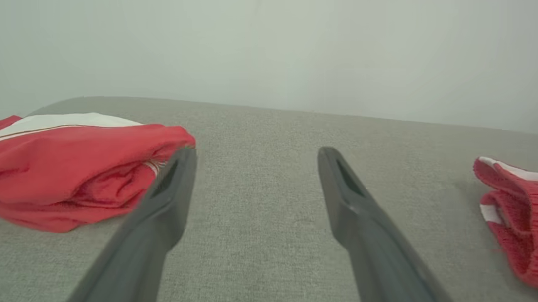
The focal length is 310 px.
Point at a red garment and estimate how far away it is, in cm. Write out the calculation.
Pixel: (61, 178)
Edges: (50, 231), (56, 128)
Size in pixels = sqrt((56 - 50)**2 + (231 - 128)**2) = 103 px
Physical size ~ 7.9 cm
Distance = focal length * physical size / size in pixels = 310 * 7.9 / 103 = 23.8 cm
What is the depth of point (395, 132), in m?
0.406
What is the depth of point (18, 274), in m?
0.198
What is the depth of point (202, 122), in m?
0.390
